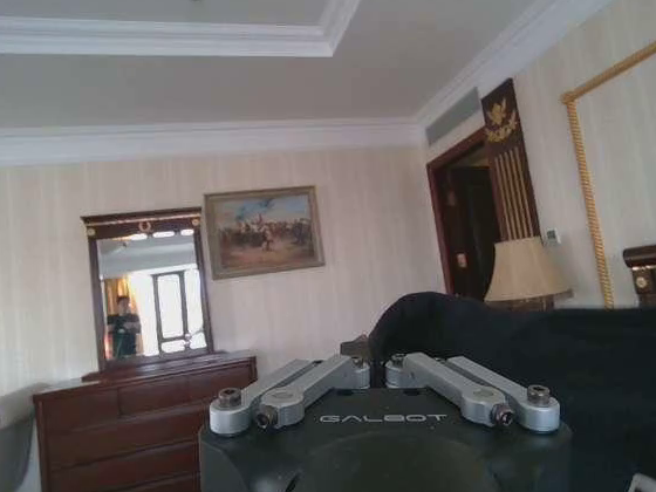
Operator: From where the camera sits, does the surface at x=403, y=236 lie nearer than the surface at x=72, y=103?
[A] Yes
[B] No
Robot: B
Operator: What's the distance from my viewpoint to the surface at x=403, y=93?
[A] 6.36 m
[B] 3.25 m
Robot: B
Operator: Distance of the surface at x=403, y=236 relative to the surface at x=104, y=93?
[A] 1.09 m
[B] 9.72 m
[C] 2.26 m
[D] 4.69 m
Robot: C
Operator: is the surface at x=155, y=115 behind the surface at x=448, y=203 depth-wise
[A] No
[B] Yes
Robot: A
